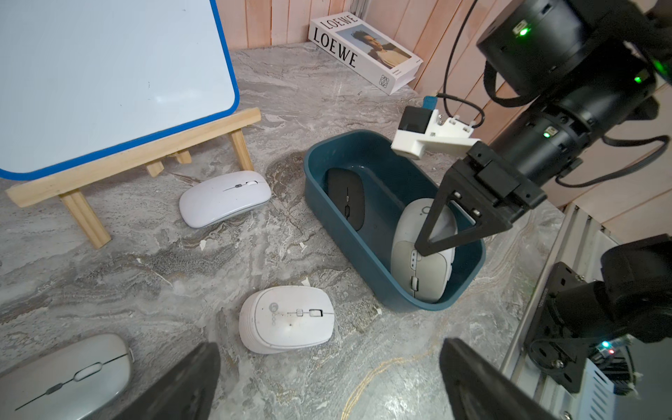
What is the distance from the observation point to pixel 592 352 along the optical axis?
32.2 centimetres

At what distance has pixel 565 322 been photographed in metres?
0.325

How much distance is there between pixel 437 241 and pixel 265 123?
12.98 inches

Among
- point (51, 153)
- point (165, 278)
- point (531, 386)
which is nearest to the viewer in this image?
point (51, 153)

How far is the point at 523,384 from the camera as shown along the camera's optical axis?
28.3cm

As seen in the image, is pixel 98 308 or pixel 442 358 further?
pixel 98 308

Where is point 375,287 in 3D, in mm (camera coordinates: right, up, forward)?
(52, -80, 273)

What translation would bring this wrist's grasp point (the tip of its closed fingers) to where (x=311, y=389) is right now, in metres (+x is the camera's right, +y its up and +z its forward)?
(-0.019, -0.110, 0.134)

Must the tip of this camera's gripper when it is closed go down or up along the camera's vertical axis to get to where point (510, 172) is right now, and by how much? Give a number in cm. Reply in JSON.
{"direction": "up", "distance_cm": 8.1}

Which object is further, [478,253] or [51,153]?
[478,253]

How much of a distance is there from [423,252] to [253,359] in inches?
7.78

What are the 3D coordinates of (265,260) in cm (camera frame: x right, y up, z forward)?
(-7.9, -5.3, 28.4)

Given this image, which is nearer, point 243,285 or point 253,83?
point 243,285

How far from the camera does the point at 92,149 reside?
0.661 ft

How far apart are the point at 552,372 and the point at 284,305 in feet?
1.113

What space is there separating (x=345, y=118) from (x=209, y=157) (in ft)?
0.874

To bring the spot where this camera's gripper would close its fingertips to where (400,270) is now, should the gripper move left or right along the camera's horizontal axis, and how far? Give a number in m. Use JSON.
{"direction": "right", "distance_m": 0.080}

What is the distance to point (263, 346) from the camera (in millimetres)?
217

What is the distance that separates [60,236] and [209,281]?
6.20 inches

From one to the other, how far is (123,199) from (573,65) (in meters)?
0.444

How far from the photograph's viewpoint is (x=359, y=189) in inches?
13.88

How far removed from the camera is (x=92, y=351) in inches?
7.64

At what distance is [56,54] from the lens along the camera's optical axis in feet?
0.553

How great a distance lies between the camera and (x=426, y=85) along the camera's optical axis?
632mm

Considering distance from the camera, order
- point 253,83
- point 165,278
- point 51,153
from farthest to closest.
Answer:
point 253,83 > point 165,278 > point 51,153

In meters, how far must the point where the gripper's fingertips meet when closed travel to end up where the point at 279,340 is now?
0.145

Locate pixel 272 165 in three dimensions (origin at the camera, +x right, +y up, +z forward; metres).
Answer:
(-0.090, 0.070, 0.364)
